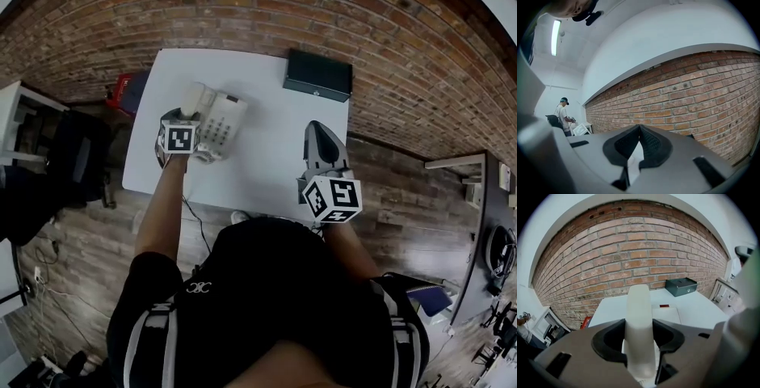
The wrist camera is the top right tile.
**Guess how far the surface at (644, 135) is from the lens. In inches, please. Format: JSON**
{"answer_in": 3.5}

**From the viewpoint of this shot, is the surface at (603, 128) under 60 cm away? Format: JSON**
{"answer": false}

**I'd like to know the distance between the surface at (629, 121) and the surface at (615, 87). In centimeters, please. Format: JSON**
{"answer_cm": 50.0}

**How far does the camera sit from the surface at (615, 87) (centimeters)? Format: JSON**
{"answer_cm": 77.9}

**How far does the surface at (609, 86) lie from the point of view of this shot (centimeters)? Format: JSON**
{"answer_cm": 73.3}

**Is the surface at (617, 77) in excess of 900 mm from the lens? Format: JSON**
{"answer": false}

